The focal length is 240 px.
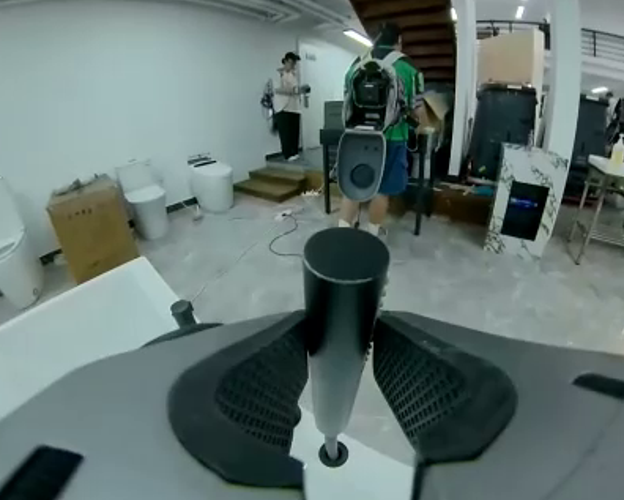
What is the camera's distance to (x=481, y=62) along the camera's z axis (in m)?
2.411

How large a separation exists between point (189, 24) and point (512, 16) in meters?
7.167

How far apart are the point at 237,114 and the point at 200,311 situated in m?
2.754

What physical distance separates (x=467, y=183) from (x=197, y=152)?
3196 mm

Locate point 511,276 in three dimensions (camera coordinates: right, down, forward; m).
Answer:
(1.368, 0.250, 1.353)

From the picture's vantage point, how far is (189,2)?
5.746ft

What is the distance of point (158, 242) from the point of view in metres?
2.126

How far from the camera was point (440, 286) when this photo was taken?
1.415 meters

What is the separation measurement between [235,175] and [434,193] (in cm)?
268.3

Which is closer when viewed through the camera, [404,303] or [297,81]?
[404,303]

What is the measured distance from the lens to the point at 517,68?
1.882 m

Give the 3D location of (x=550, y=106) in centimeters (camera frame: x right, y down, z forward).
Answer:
(195.4, -107.5, 113.4)

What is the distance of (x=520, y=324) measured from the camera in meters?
1.048

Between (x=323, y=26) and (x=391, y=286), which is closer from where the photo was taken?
(x=391, y=286)

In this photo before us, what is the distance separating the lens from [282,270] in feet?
5.580

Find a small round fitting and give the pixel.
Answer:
(333, 451)

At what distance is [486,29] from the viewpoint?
141.18 inches

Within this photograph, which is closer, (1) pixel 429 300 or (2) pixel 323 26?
(1) pixel 429 300
